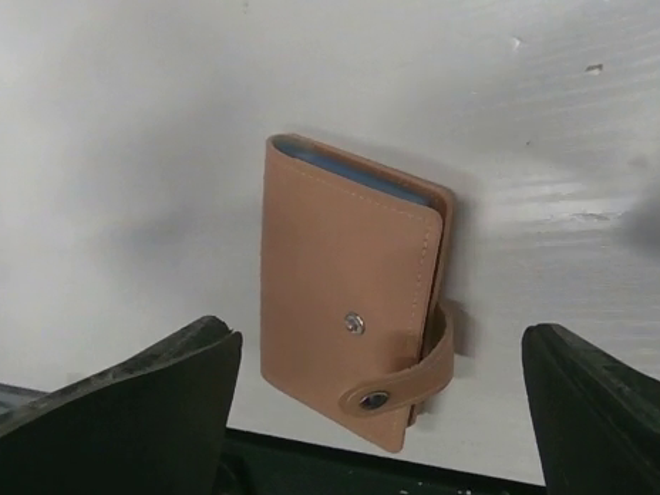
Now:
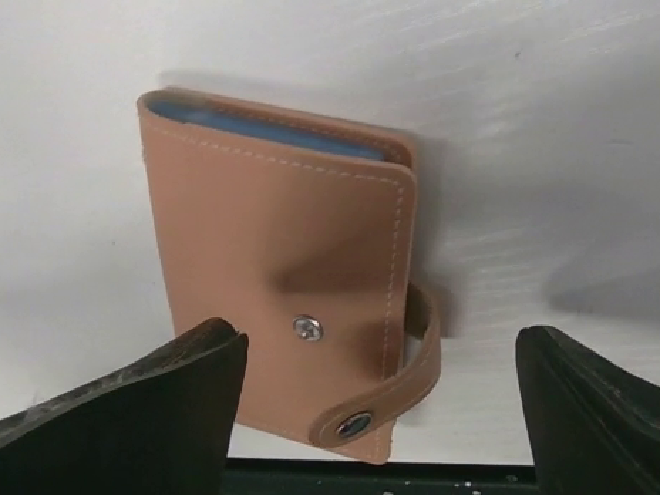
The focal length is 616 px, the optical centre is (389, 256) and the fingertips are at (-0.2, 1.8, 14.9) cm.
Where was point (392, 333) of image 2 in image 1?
[414, 335]
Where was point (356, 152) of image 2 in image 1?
[407, 197]
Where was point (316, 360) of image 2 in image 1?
[355, 349]
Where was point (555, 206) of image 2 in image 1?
[550, 260]
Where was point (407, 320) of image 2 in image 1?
[427, 328]
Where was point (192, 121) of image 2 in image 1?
[300, 158]
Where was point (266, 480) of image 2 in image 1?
[305, 463]
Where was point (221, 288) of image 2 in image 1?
[297, 283]
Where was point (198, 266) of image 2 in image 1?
[285, 264]
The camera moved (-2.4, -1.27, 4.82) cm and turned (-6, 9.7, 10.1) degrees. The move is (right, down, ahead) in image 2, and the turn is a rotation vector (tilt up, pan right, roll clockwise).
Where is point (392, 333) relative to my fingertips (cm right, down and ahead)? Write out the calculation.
Same point in image 1: (414, 335)
Lens distortion: small
Without the rotation = (414, 335) rotated by (6, -9.7, -10.1) degrees = (318, 274)
Shift in x = 318 - 392 = -74 px
Pixels from centre = 318 - 389 = -71 px
Depth = (focal length * move right - pixels from centre * move ahead) / shift = (616 * (-2.4) - (-71) * 4.82) / (-74) = (-1478.4 - (-342.22)) / (-74) = -1136.18 / (-74) = 15.4 cm
Right of the camera = (x - centre x) * depth / focal length = (392 - 389) * 15.4 / 616 = 0.1 cm
Down from the camera = (y - centre y) * depth / focal length = (333 - 256) * 15.4 / 616 = 1.9 cm
From the fingertips = (right, down, depth) - fingertips = (0.1, 1.9, 15.4) - (-0.2, 1.8, 14.9) = (0.3, 0.1, 0.5) cm
Between the fingers? yes
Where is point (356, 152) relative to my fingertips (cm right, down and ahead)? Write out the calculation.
Same point in image 1: (407, 197)
Lens distortion: small
Without the rotation = (407, 197) rotated by (6, -9.7, -10.1) degrees = (285, 137)
Shift in x = 285 - 356 = -71 px
Pixels from centre = 285 - 389 = -104 px
Depth = (focal length * move right - pixels from centre * move ahead) / shift = (616 * (-2.4) - (-104) * 4.82) / (-71) = (-1478.4 - (-501.28)) / (-71) = -977.12 / (-71) = 13.8 cm
Right of the camera = (x - centre x) * depth / focal length = (356 - 389) * 13.8 / 616 = -0.7 cm
Down from the camera = (y - centre y) * depth / focal length = (152 - 256) * 13.8 / 616 = -2.3 cm
From the fingertips = (right, down, depth) - fingertips = (-0.7, -2.3, 13.8) - (-0.2, 1.8, 14.9) = (-0.5, -4.1, -1.1) cm
Between the fingers? no
